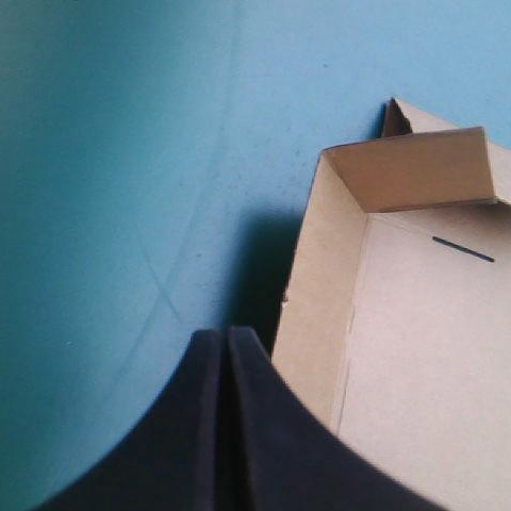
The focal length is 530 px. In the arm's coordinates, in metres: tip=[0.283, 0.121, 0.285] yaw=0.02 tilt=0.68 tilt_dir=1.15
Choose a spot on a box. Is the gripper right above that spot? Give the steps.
Box: at (419, 341)
Going straight down, the gripper lands at: (109, 366)
Gap right in the picture ≈ 0.227 m
Gap up in the picture ≈ 0.011 m
Picture right, in the arm's axes = (cos(yaw), sin(yaw)) = (cos(0.02), sin(0.02)) = (1.000, 0.020)
Picture up, in the arm's axes = (-sin(yaw), cos(yaw)) = (-0.020, 1.000)
Move = gap right * picture right + gap up * picture up = 0.227 * (1.000, 0.020) + 0.011 * (-0.020, 1.000) = (0.227, 0.016) m
Target = tip + move = (0.283, 0.121) + (0.227, 0.016) = (0.510, 0.137) m
Distance to move = sqrt(0.227^2 + 0.016^2) = 0.228 m
Lined up (within 0.02 m)? 0.228 >= 0.02, so no
